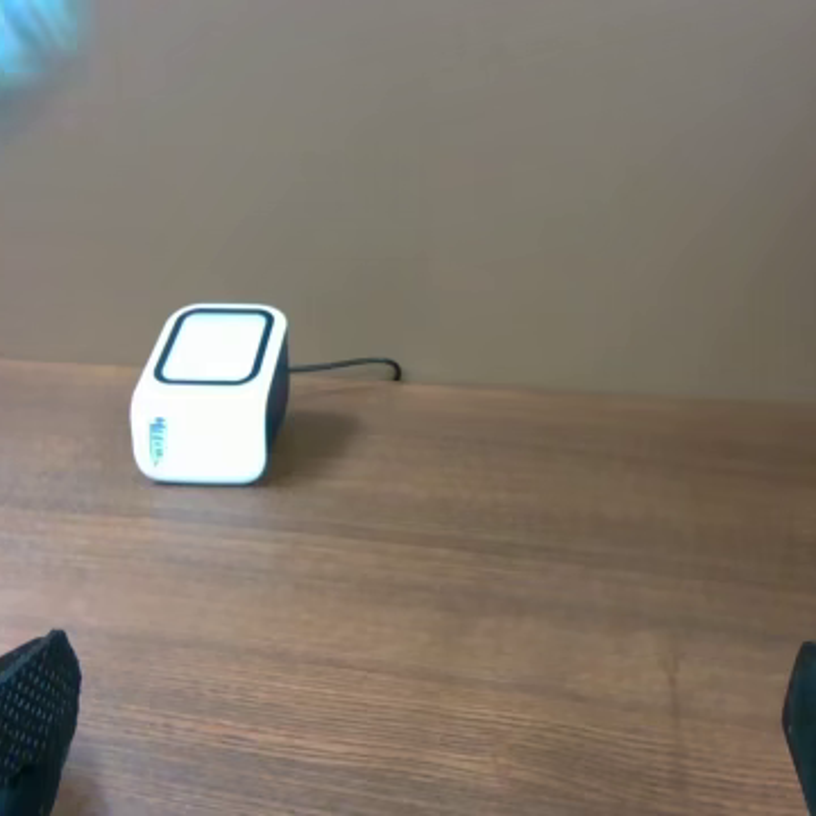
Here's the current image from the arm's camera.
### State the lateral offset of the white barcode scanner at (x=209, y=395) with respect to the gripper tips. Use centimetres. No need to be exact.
Left: 15 centimetres

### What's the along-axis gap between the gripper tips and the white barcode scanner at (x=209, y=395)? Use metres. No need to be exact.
0.37 metres

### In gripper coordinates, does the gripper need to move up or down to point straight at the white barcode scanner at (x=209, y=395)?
Down

